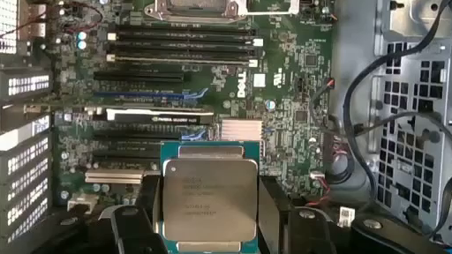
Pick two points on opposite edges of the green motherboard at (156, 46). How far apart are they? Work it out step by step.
Real span ≈ 28.8 cm
Opposite edges: (49, 46), (331, 46)
Span in the image = 331 − 49 = 282 px
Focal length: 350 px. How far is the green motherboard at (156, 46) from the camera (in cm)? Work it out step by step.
Distance from the camera = focal length × real span / span in the image = 350 × 28.8 / 282 = 35.7 cm
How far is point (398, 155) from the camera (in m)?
0.34
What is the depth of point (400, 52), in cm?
32.3
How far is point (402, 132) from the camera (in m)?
0.34
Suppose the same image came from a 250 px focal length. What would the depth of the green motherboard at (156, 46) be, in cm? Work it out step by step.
Distance from the camera = focal length × real span / span in the image = 250 × 28.8 / 282 = 25.5 cm
